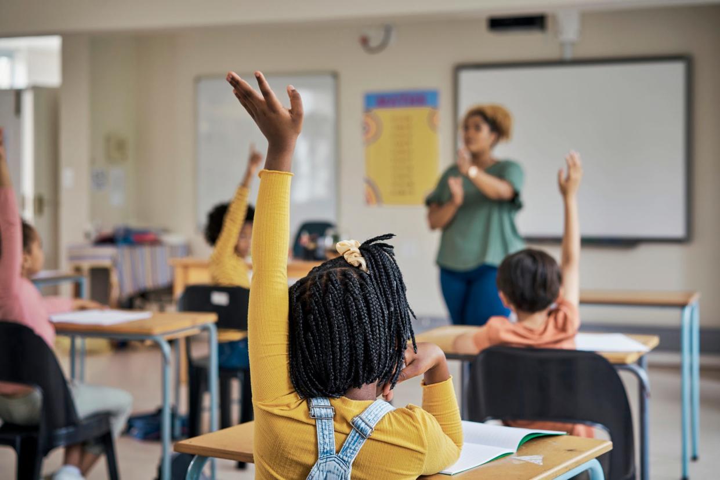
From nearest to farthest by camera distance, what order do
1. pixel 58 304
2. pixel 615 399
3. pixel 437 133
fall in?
pixel 615 399
pixel 58 304
pixel 437 133

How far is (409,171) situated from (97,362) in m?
2.56

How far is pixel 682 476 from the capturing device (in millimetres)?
3258

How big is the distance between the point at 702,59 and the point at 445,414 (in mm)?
5112

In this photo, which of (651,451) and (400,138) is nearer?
(651,451)

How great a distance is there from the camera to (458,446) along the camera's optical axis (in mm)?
1273

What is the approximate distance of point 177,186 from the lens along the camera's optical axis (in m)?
6.86

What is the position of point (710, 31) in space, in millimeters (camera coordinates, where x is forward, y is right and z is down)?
(5656, 2317, -1379)

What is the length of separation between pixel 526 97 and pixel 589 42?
0.56 m

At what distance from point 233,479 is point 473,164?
155cm

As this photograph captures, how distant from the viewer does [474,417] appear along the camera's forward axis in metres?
2.06

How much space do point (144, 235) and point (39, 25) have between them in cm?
225

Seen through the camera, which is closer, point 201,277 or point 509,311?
point 509,311

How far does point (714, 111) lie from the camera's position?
5633 millimetres

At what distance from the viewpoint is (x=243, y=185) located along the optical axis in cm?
332

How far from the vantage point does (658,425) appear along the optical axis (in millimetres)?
4102

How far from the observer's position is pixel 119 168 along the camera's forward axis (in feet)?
22.3

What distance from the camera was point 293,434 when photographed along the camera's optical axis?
3.74ft

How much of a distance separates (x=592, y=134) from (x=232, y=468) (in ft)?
11.9

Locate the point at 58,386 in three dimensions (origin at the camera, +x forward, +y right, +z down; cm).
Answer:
(239, -84, 41)

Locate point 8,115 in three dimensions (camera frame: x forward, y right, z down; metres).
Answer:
(6.64, -2.73, -0.97)

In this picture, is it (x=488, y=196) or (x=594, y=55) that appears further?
(x=594, y=55)

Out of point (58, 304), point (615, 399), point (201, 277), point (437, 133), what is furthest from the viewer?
point (437, 133)
